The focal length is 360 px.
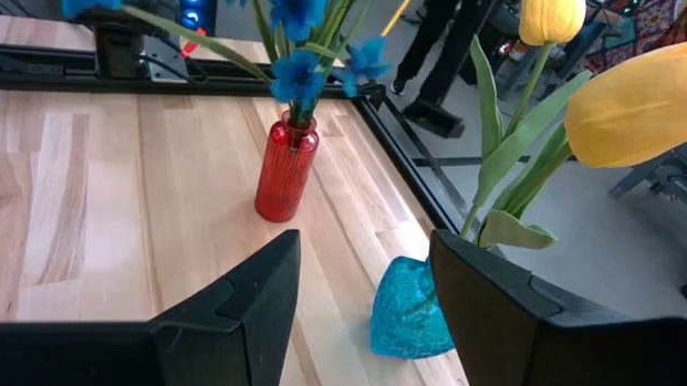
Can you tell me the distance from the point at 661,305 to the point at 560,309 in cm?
246.8

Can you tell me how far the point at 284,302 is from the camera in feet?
0.269

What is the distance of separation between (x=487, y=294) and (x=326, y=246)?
352 mm

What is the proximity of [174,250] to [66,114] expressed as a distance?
0.241 metres

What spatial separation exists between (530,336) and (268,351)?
49 mm

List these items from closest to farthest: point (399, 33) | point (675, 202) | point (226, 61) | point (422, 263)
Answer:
point (422, 263)
point (226, 61)
point (675, 202)
point (399, 33)

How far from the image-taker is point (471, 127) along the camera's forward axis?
2537 millimetres

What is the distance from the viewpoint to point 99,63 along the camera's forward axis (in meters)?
0.468

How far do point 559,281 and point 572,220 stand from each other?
56.9 centimetres

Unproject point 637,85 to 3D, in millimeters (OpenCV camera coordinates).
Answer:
(103, -37, 125)

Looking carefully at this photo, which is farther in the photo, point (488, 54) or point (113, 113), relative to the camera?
point (488, 54)

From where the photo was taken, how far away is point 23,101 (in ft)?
1.399

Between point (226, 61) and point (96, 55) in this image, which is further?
point (226, 61)

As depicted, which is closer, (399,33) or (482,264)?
(482,264)

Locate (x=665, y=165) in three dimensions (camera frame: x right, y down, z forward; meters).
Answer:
(2.112, -0.181, 2.355)

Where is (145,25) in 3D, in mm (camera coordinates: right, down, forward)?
(-251, -212, 446)

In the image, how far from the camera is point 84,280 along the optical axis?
1.028 ft

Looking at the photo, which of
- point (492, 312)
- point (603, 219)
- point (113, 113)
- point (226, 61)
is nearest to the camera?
point (492, 312)

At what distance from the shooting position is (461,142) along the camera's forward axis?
2.356 m

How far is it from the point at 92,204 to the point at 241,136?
203 millimetres

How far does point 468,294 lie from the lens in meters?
0.086

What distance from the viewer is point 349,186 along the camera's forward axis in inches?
19.85

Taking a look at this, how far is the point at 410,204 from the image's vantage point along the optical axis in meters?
0.518
